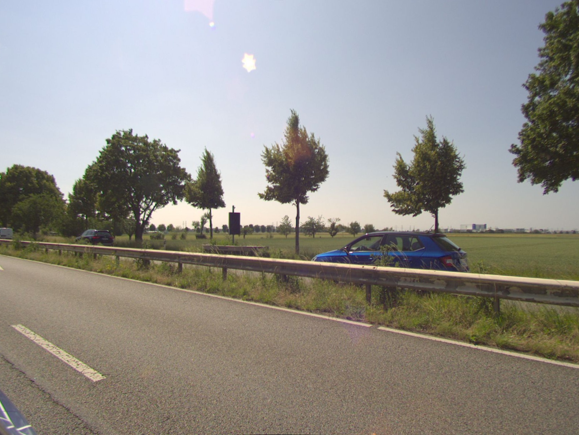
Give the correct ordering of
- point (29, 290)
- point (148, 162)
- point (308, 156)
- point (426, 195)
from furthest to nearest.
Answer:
point (148, 162) → point (308, 156) → point (426, 195) → point (29, 290)

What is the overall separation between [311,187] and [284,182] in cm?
278

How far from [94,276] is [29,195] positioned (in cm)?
6334

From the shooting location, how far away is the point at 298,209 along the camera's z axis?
88.7 ft

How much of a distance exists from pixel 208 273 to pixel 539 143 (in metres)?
14.8

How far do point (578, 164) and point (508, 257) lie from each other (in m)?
12.9

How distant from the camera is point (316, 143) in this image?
1048 inches

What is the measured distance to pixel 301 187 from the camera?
26.0 m

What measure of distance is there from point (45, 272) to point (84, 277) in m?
2.53

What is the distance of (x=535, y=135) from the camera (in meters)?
15.4

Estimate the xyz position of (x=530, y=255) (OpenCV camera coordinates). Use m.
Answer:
(4.40, 0.67, 6.70)

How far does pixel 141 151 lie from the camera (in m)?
36.5

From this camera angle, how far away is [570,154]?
14.5 m

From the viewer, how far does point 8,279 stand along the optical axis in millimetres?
10370

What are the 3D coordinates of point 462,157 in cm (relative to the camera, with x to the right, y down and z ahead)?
(969, -329, 2045)

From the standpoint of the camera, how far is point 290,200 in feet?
92.7

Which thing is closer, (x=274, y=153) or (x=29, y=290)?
(x=29, y=290)

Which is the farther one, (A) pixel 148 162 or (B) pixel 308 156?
(A) pixel 148 162

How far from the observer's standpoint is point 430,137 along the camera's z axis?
2080cm

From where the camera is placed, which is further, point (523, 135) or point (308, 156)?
point (308, 156)

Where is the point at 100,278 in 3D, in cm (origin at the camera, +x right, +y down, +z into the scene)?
(-546, 172, 1031)

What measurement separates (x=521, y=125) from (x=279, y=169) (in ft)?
47.3

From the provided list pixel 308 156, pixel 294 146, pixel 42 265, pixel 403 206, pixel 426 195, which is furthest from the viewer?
pixel 308 156
